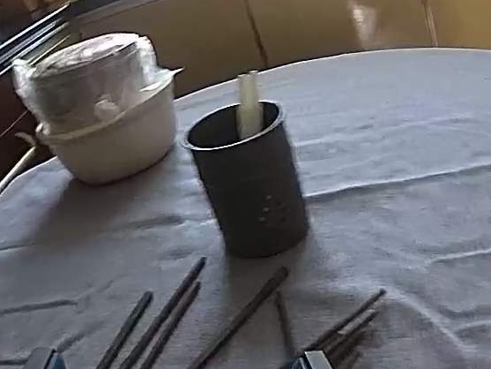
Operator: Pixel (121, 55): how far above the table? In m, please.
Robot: 0.136 m.
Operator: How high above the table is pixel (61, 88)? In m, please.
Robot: 0.130 m.
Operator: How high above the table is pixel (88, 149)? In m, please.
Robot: 0.055 m.
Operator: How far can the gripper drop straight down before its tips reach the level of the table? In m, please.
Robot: 0.161 m.
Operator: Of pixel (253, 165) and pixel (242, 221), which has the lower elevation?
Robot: Pixel (242, 221).
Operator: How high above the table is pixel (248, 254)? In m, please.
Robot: 0.000 m.
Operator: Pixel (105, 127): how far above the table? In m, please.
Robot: 0.077 m.
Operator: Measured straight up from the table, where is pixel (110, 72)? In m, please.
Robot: 0.126 m.
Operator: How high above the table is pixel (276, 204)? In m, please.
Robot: 0.041 m.
